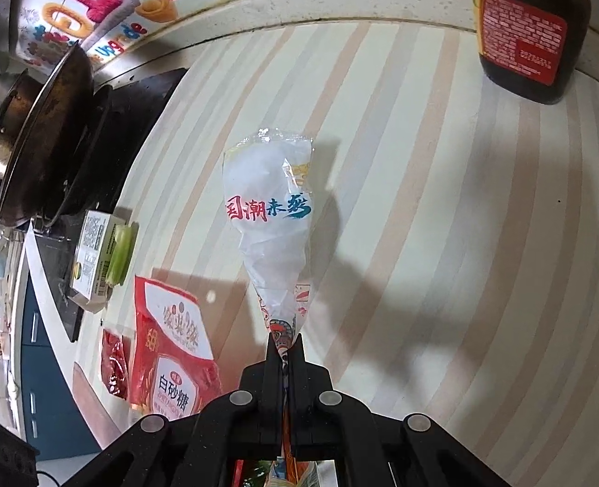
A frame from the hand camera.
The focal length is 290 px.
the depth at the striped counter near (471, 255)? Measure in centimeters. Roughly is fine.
13 cm
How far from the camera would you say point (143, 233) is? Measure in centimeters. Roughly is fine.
25 cm
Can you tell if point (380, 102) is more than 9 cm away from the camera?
yes
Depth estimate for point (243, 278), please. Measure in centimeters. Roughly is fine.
18 cm
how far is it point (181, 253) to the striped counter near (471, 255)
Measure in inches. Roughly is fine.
8 in
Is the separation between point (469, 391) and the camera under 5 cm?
no
